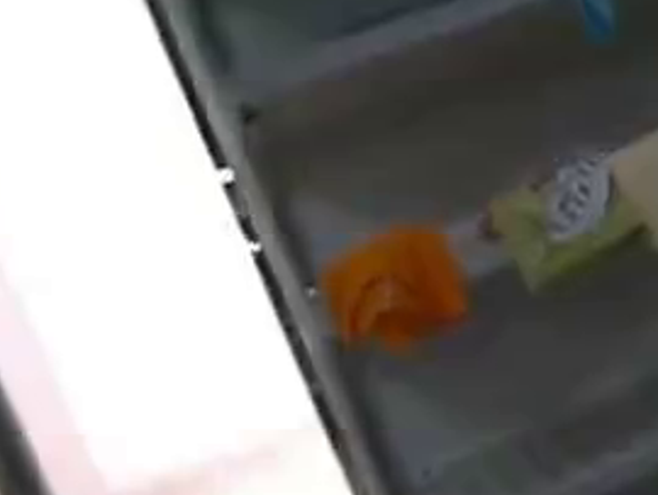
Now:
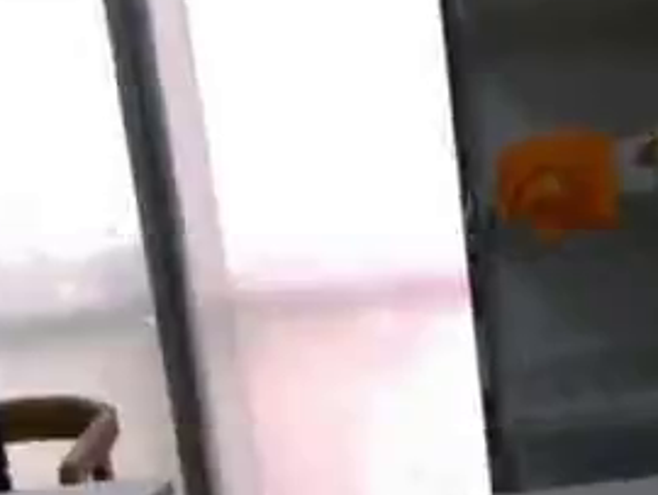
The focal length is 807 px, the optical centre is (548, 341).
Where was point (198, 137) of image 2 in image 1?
[16, 341]
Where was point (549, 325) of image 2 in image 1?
[448, 427]
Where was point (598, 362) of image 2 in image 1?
[508, 451]
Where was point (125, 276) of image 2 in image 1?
out of view
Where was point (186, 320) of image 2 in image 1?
out of view
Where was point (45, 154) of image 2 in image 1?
out of view
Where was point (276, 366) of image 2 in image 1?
out of view
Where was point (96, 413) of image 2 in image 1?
out of view
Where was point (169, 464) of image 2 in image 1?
out of view
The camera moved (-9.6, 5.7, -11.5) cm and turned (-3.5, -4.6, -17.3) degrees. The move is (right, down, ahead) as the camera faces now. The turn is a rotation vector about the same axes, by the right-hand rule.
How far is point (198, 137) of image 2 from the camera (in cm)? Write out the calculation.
In image 1: (16, 341)
Lens distortion: too large to triangulate
Depth ≈ 175.4 cm
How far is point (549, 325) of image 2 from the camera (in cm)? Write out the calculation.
In image 1: (448, 427)
Lens distortion: small
Without the rotation = (448, 427) rotated by (3.5, 4.6, 17.3) degrees = (499, 354)
Disparity in x = 499 - 549 = -50 px
Pixels from centre = 499 - 548 = -49 px
Depth = (focal length × move right - pixels from centre × move ahead) / disparity = (807 × (-9.6) - (-49) × (-11.5)) / (-50) = (-7747.2 - 563.5) / (-50) = -8310.7 / (-50) = 166.2 cm
